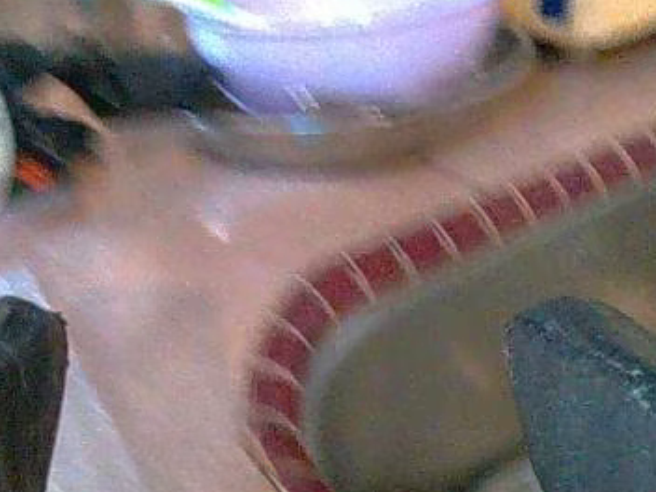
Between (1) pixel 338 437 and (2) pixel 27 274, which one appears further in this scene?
(2) pixel 27 274

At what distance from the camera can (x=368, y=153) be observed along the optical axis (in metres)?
0.326

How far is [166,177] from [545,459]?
270 mm

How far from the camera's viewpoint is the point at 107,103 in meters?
0.297

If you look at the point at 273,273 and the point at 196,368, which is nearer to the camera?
the point at 196,368

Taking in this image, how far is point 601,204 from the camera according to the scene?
0.311 m

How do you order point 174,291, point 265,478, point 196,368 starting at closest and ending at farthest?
1. point 265,478
2. point 196,368
3. point 174,291

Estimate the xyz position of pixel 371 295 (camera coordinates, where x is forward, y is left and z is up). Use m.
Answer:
(0.259, -0.014, -0.017)

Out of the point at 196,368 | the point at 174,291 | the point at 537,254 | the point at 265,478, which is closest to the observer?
the point at 265,478

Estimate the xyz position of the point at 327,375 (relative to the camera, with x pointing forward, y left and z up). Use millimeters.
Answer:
(238, 1, -41)

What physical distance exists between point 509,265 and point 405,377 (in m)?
0.059

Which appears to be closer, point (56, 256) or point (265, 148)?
point (56, 256)

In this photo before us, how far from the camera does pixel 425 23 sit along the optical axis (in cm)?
30.3

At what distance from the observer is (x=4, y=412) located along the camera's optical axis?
72 millimetres

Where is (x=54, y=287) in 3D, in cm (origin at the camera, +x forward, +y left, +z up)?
(26.4, 10.0, -1.5)

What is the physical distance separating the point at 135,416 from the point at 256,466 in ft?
0.133

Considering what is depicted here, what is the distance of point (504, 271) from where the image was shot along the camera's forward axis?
292mm

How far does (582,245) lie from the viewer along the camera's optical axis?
313 mm

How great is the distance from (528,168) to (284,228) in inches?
4.06

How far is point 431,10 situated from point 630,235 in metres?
0.124

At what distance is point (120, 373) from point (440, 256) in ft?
0.397

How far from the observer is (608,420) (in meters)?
0.081

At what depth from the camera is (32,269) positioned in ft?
0.911
